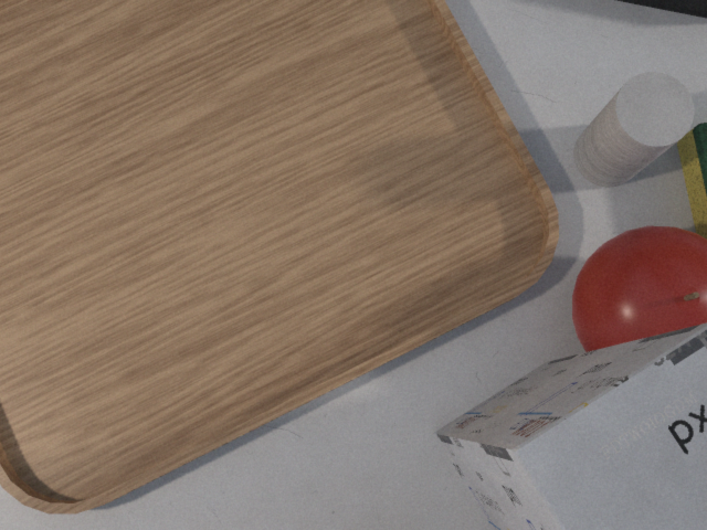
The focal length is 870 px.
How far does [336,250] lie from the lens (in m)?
0.448

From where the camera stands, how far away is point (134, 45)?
46.5 centimetres

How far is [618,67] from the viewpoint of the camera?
0.470 metres

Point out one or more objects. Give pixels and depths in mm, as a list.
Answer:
- cylinder (634, 128): 391 mm

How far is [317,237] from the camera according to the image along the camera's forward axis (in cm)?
44.9

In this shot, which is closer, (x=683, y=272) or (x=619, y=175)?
(x=683, y=272)

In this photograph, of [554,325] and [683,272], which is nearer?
[683,272]

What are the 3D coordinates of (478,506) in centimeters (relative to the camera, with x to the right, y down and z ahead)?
(6.2, 11.9, 42.7)

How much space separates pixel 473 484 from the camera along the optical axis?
1.282 feet

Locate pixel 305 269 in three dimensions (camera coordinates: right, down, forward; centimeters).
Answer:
(-2.5, 0.3, 44.6)

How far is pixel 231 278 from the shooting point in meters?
0.444

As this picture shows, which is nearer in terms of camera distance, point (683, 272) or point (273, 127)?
point (683, 272)

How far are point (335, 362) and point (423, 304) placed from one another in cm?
5.4

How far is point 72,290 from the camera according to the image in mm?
442

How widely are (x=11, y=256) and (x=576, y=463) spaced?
32.0 cm

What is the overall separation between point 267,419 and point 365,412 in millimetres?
50

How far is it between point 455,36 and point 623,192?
12.0 centimetres

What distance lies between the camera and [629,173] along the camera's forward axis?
434 mm
